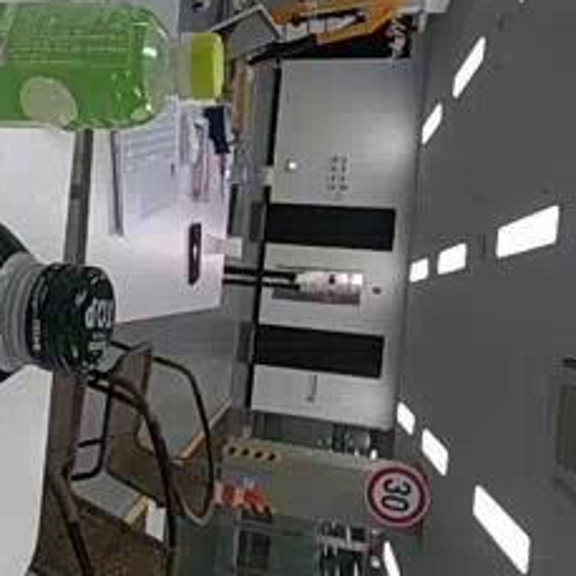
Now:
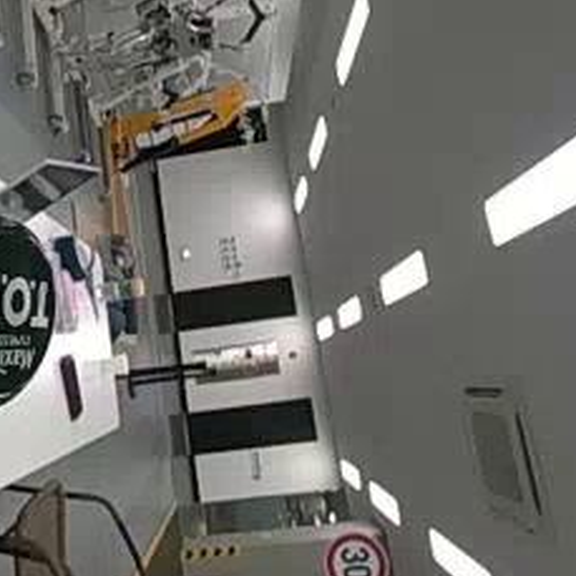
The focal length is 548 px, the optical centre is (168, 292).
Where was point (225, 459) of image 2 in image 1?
[283, 374]
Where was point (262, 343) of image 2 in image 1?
[349, 272]
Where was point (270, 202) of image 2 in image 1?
[394, 127]
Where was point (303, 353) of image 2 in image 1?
[388, 290]
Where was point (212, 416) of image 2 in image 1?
[281, 331]
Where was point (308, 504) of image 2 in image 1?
[352, 436]
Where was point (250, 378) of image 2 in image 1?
[327, 304]
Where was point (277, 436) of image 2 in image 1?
[340, 366]
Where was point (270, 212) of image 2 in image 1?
[391, 138]
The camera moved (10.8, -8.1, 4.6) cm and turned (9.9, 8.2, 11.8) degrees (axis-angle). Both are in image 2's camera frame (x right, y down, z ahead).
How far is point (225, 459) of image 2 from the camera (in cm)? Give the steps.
Match in image 1: (283, 374)
Lens distortion: small
With the camera's turn undone = (283, 374) rotated by (-9.9, -8.2, -11.8) degrees = (230, 453)
Shift in y = 453 - 459 = -6 px, too small to triangulate
Depth by eye ≈ 787.7 cm
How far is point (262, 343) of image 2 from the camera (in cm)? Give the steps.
Match in image 1: (349, 272)
Lens distortion: small
With the camera's turn undone = (349, 272) rotated by (-9.9, -8.2, -11.8) degrees = (268, 338)
Shift in x = 268 - 262 = 6 px, too small to triangulate
Depth by eye ≈ 797.1 cm
